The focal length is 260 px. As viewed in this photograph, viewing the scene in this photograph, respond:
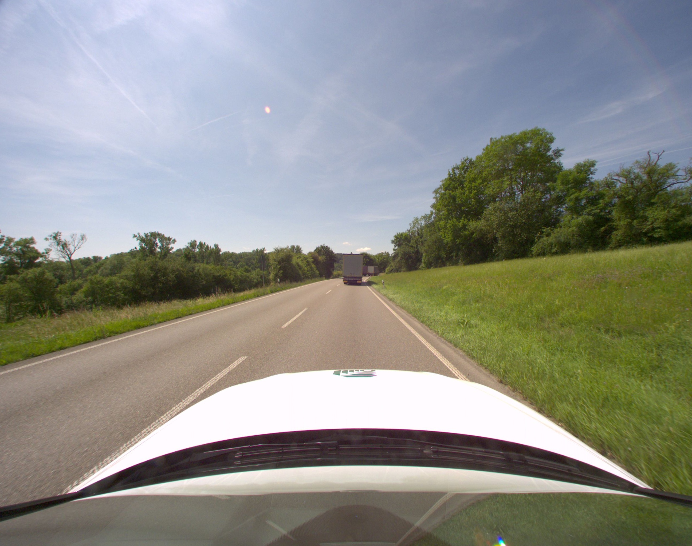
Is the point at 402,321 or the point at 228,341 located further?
the point at 402,321

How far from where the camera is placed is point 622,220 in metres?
21.3

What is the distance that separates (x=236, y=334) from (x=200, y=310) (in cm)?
508

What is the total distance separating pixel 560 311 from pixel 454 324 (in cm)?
300

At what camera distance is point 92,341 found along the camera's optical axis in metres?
6.09

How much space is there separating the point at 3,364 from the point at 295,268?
1343 inches

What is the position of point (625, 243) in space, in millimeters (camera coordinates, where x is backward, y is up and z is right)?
(-21832, 2354, 23162)

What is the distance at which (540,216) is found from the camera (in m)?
34.6

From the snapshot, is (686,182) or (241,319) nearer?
(241,319)

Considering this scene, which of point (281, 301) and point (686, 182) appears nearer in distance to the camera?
point (281, 301)

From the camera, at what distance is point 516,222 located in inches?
1214

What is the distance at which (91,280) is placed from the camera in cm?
3151

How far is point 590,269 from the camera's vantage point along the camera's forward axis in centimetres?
1052

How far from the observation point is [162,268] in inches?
1593

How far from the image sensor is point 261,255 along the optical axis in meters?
21.1

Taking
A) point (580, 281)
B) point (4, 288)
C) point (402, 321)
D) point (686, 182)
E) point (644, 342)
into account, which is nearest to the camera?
point (644, 342)

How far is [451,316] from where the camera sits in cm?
752

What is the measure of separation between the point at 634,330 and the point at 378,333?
4.90 metres

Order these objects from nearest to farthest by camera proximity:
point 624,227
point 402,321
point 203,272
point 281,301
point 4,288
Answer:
point 402,321 → point 281,301 → point 624,227 → point 4,288 → point 203,272

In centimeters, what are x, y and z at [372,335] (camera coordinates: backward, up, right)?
(-634, -156, 52)

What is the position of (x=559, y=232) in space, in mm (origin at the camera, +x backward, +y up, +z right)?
(-27238, 4020, 21976)

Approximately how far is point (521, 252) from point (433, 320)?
3113cm

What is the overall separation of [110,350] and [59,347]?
1.13 meters
